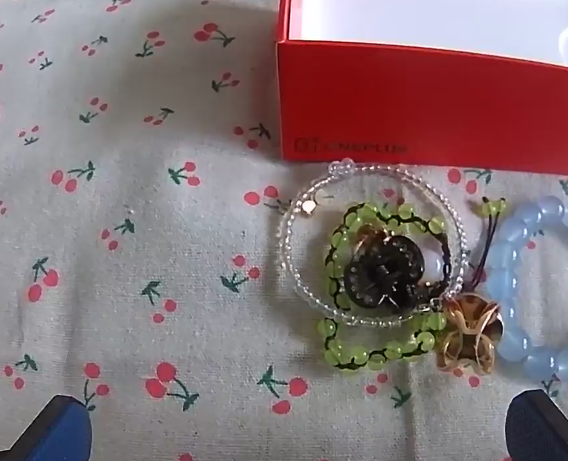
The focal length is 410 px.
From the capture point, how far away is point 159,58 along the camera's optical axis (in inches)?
8.05

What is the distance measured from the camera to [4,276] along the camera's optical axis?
167 mm

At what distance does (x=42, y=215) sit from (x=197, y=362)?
88mm

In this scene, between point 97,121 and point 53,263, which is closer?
point 53,263

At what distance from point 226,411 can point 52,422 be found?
2.52 inches

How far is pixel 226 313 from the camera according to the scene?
15.7 cm

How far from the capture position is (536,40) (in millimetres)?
163

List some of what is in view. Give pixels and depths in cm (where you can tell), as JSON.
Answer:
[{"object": "red box", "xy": [486, 114], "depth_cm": 14.8}, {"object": "clear bead bracelet", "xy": [300, 259]}, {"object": "pale blue bead bracelet", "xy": [559, 279]}, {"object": "cherry-print sheet", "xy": [36, 133], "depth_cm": 19.4}, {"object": "green bead bracelet", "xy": [367, 358]}]

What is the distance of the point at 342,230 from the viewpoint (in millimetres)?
163

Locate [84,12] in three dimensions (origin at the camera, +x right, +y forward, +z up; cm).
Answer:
(-10.7, 22.5, 11.7)

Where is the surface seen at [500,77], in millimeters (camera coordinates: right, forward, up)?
(66, 133, 48)

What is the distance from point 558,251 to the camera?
0.16m

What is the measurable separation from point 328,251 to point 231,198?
0.133ft

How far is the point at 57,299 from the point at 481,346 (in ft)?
0.48

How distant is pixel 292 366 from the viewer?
148 mm

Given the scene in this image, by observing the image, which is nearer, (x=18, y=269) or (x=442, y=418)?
(x=442, y=418)

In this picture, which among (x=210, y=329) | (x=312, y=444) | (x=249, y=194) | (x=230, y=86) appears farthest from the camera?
(x=230, y=86)

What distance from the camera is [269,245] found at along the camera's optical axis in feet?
0.55
